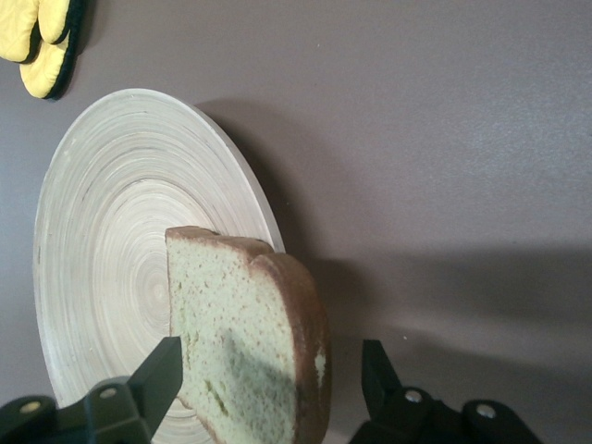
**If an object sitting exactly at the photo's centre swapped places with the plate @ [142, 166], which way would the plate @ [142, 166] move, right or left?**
right

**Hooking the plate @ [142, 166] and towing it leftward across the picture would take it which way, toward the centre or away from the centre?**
away from the centre

